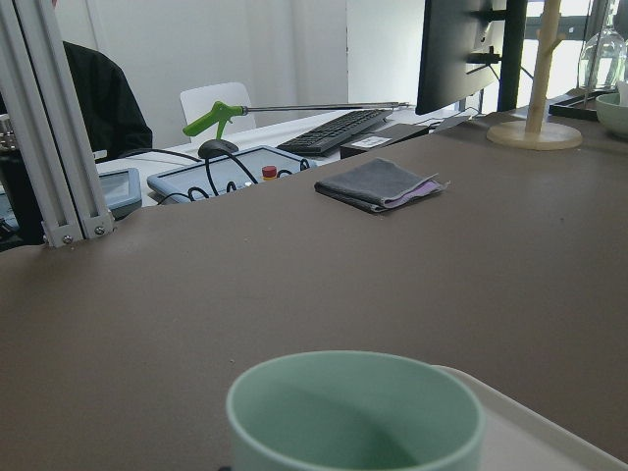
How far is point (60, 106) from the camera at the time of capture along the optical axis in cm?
45.3

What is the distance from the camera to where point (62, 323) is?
0.373 m

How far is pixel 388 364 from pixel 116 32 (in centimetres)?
257.4

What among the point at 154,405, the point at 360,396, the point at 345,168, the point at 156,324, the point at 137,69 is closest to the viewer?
the point at 360,396

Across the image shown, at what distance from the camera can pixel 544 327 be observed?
1.112 feet

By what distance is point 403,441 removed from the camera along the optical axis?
6.45 inches

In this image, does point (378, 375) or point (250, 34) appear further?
point (250, 34)

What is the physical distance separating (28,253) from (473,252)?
0.462 metres

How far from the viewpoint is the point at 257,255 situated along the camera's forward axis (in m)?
0.461

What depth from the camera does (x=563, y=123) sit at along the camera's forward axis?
2.878 ft

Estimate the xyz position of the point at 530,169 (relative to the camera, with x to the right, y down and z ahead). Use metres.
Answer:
(0.308, -0.099, 0.652)

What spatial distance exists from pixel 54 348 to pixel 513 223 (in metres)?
0.453

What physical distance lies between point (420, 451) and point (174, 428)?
168 millimetres

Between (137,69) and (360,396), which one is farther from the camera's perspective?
(137,69)

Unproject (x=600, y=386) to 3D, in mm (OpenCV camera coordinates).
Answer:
(179, 93, 285)

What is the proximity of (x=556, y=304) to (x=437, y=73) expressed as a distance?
0.615m

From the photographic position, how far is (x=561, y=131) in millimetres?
775

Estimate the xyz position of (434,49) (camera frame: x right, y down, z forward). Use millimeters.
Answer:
(216, -340, 822)

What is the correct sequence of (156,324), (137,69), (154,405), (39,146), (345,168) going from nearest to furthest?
(154,405), (156,324), (39,146), (345,168), (137,69)

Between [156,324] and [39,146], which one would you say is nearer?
[156,324]

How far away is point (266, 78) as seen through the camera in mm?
2716

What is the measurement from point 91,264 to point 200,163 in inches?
23.11

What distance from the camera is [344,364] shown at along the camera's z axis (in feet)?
0.561
